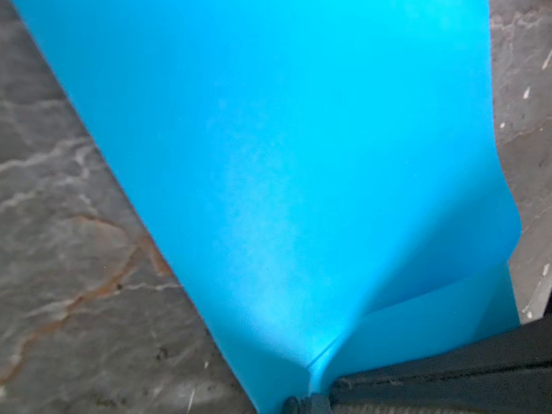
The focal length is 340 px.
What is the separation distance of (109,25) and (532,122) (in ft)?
0.399

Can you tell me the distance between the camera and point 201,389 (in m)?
0.083

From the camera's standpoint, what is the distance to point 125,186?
66 mm

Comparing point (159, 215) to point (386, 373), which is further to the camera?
point (386, 373)

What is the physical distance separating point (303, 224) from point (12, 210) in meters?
0.055

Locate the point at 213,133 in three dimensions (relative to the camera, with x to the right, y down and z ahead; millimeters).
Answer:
(-12, -13, 69)

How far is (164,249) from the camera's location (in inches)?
2.79

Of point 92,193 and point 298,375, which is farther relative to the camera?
point 298,375

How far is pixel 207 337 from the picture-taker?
8.0cm

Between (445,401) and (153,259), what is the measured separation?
7.5cm

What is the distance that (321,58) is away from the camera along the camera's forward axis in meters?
0.074

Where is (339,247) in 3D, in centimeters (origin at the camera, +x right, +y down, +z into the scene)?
(1.7, 1.0, 8.7)

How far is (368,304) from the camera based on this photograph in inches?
3.76

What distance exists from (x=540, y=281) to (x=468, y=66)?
10.1 centimetres

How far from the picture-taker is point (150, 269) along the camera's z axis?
0.234 ft

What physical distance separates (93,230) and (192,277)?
0.020m

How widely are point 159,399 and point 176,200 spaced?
0.044m

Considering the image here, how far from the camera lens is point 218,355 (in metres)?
0.082

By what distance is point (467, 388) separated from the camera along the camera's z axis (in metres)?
0.079

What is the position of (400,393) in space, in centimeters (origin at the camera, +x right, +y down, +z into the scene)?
(3.3, 4.6, 8.5)

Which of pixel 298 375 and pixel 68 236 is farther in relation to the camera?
pixel 298 375
